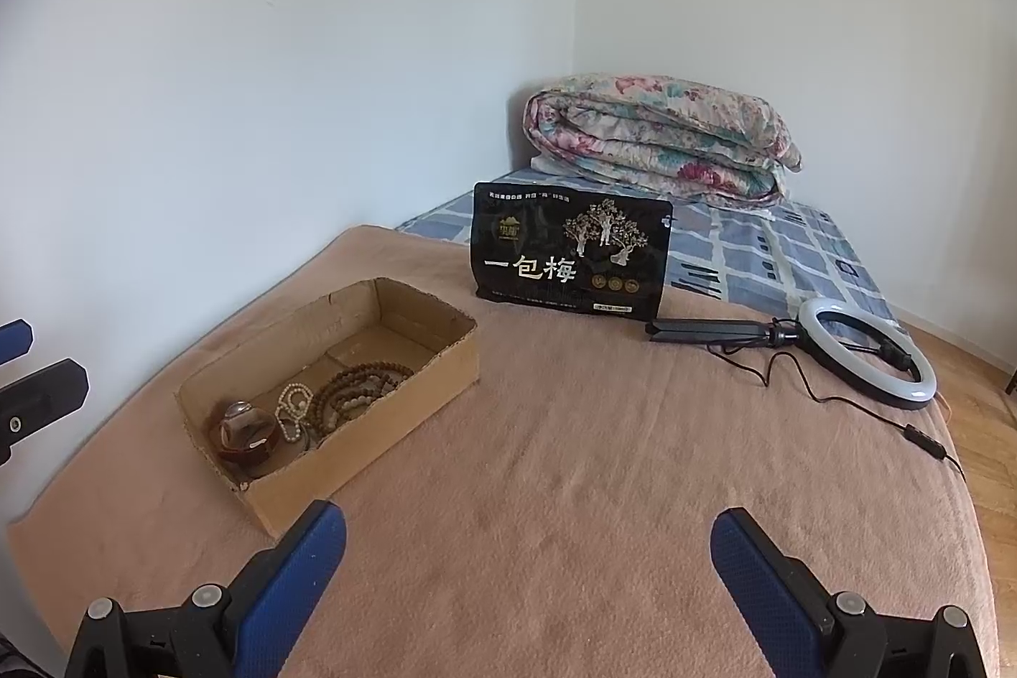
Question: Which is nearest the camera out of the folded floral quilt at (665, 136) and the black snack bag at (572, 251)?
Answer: The black snack bag.

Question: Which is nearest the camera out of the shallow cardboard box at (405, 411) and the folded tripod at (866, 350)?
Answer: The shallow cardboard box.

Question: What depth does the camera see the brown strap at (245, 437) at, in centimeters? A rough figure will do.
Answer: Approx. 33 centimeters.

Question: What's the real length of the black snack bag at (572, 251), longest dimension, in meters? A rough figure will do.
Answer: Approx. 0.24 meters.

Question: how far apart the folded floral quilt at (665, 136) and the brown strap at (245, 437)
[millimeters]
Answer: Approx. 1115 millimeters.

